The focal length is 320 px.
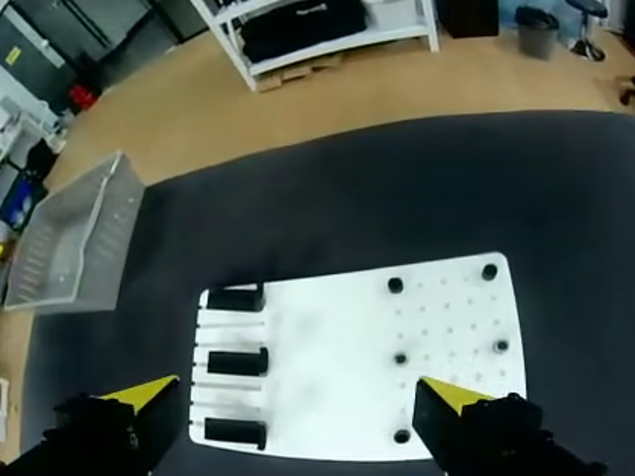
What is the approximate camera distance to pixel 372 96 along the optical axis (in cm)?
151.0

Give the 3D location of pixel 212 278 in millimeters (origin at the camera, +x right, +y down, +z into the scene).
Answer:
(-114, 42, 335)

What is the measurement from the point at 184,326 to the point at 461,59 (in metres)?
1.854

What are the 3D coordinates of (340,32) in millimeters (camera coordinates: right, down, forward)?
(135, -1199, 1585)

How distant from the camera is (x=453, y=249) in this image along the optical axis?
0.264 metres

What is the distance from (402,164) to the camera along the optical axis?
0.324 meters

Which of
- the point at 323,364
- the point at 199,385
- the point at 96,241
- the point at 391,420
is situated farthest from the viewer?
the point at 96,241

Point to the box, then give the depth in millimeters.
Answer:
[76, 235], 513 millimeters

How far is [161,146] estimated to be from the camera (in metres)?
1.944

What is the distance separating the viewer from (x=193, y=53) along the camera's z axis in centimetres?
265.0

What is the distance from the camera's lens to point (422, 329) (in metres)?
0.236

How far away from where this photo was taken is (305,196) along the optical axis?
1.132 feet

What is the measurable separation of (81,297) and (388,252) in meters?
0.359

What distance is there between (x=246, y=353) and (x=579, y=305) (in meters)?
0.293

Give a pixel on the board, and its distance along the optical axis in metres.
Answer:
[362, 355], 0.242 metres

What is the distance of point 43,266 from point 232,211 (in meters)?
0.495

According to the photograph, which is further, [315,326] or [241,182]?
[241,182]

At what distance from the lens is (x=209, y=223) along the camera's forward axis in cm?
37.7

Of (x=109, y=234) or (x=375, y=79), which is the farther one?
(x=375, y=79)
